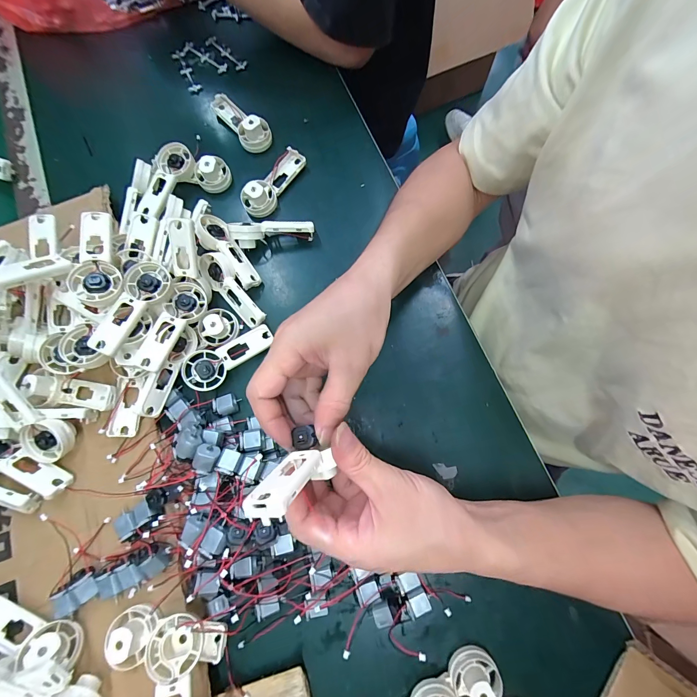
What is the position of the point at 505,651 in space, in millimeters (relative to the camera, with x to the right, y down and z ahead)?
(136, 262, 280)

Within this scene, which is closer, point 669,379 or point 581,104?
point 669,379

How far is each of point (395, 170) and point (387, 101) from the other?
0.22 metres

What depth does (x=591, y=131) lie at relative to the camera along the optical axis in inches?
8.71

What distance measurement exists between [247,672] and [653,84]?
500mm

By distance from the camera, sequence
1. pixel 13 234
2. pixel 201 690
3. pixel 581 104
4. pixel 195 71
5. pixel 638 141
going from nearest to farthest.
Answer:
pixel 638 141
pixel 581 104
pixel 201 690
pixel 13 234
pixel 195 71

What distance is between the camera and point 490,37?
1.09 metres

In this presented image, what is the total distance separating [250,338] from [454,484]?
0.25 meters

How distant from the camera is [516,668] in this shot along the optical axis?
0.911 ft

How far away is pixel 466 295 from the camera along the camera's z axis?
443 millimetres

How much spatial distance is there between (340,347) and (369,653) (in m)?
0.27

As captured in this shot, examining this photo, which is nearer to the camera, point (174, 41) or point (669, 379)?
point (669, 379)

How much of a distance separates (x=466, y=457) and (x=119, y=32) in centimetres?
70.3

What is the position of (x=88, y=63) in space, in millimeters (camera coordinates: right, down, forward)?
(-355, -389, 442)

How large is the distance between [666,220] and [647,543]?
23.0 centimetres

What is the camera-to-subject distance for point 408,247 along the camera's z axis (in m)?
0.27

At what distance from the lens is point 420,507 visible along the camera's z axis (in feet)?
0.68

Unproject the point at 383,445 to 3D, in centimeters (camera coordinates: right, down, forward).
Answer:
(3.5, 9.8, 32.5)

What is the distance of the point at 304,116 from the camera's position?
0.42 m

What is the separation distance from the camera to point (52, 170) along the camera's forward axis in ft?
1.32

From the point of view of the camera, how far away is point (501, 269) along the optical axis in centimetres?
35.8

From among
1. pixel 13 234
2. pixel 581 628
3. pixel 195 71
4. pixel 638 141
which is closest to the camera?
pixel 638 141

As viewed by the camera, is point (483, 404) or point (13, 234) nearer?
point (483, 404)
